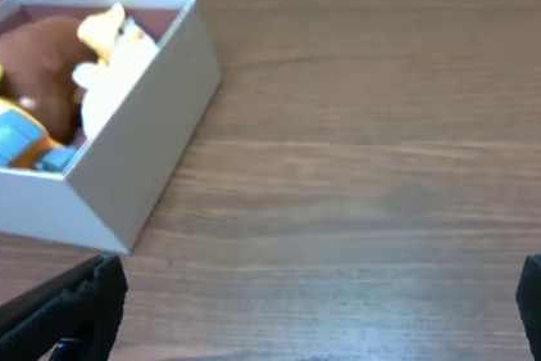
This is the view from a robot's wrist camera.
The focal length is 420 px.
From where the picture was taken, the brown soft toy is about 33.6 centimeters away.
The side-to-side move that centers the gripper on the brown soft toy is 22.7 centimeters left.
